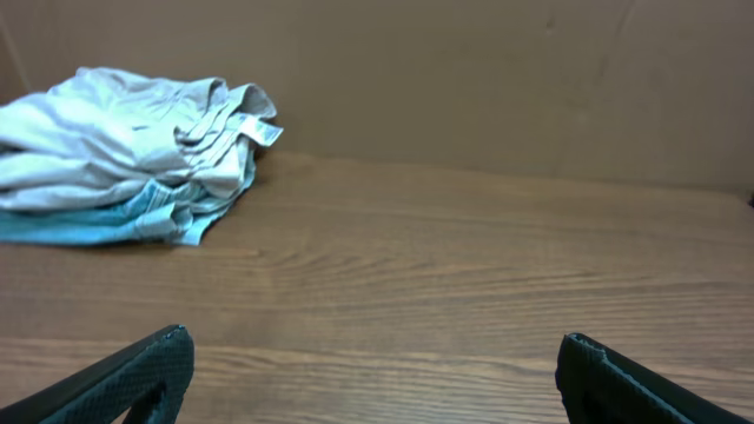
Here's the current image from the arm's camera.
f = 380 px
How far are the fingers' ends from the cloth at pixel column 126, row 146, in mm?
375 millimetres
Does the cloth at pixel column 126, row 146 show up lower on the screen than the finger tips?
no
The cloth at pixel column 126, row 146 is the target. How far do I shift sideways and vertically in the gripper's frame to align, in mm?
left 243 millimetres / down 31 millimetres
